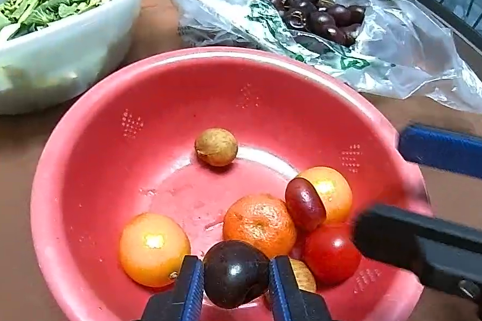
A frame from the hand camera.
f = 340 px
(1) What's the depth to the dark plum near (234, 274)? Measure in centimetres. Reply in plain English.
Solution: The estimated depth of the dark plum near (234, 274) from the camera is 12.7 centimetres.
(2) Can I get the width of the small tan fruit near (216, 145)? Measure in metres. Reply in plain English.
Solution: Edge to edge, the small tan fruit near (216, 145) spans 0.029 metres.
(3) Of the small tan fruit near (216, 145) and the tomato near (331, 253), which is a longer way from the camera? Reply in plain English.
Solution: Of the two, the small tan fruit near (216, 145) and the tomato near (331, 253), the farther is the small tan fruit.
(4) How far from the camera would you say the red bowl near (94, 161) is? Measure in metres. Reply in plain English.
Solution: The red bowl near (94, 161) has a depth from the camera of 0.172 metres.
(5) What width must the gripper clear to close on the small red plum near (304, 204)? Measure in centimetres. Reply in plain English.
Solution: The real width of the small red plum near (304, 204) is roughly 1.9 centimetres.
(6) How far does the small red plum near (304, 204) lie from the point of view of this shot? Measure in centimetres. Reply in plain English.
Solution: Measured from the camera, the small red plum near (304, 204) is 17.1 centimetres away.
